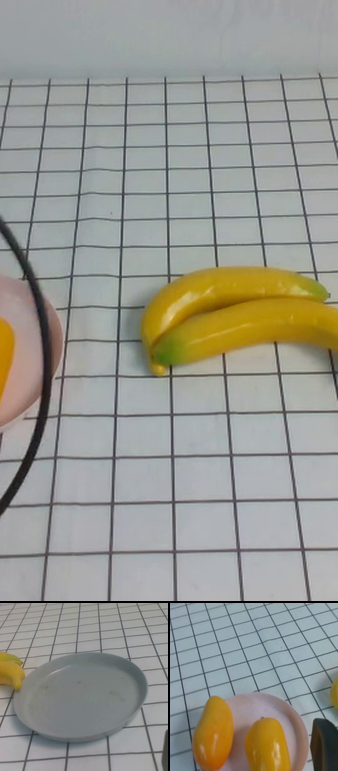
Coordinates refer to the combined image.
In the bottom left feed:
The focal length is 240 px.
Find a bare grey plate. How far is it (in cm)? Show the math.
Location: (80, 694)
Opposite edges: (13, 707), (147, 688)
Size in the image = √((147 - 13)² + (707 - 688)²) = 135 px
Actual size ≈ 18.6 cm
Depth = focal length · actual size / size in the image = 240 · 18.6 / 135 = 33.1 cm
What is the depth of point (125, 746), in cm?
28.2
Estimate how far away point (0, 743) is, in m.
0.311
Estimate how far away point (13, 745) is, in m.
0.305
